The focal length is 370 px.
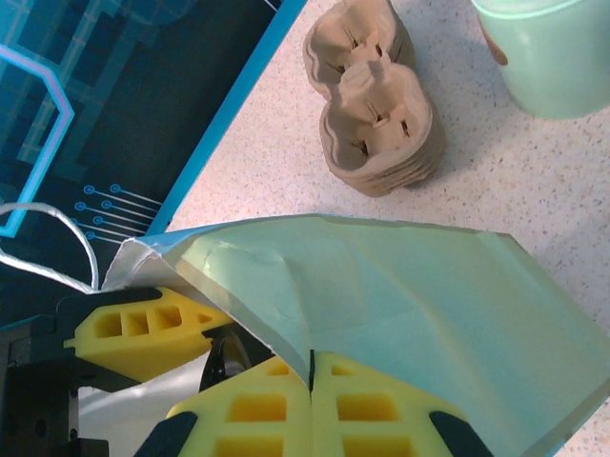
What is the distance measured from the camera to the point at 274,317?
0.091 metres

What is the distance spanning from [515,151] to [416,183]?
98 millimetres

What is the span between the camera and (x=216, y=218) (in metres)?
0.613

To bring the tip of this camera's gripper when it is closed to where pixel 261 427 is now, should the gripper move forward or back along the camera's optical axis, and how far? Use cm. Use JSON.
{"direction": "back", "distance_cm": 3.4}

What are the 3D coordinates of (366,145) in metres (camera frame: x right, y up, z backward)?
(0.062, 0.090, -0.386)

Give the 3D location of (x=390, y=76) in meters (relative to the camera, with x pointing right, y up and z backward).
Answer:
(0.080, 0.148, -0.353)

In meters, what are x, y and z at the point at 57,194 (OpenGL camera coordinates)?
(-0.430, 0.065, -0.640)

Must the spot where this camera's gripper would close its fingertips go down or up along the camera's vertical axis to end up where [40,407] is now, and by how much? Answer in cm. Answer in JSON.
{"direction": "down", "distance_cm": 3.3}

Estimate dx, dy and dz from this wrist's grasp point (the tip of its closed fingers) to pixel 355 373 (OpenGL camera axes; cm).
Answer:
(0.9, 0.5, 1.6)

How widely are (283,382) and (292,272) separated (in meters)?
0.041

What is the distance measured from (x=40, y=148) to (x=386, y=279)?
0.656 meters

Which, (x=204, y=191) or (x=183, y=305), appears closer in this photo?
(x=183, y=305)

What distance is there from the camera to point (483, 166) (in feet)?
1.186

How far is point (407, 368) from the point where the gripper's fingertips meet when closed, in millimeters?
36

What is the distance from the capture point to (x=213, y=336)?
0.523ft

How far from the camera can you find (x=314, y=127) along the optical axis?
0.524 m

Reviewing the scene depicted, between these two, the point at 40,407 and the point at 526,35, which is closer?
the point at 40,407

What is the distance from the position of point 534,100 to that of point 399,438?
1.149ft

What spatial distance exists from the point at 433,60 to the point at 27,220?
684mm

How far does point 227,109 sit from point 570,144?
0.548 meters

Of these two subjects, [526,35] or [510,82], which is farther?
[510,82]

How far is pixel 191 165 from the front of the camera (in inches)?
28.56

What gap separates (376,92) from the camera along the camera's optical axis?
36.4 cm

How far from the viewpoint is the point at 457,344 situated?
0.440ft

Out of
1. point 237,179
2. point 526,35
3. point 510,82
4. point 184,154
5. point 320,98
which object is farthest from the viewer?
point 184,154

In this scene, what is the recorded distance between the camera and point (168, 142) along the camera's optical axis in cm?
69.7

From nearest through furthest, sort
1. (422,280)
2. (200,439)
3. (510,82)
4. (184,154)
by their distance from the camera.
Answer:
(200,439) → (422,280) → (510,82) → (184,154)
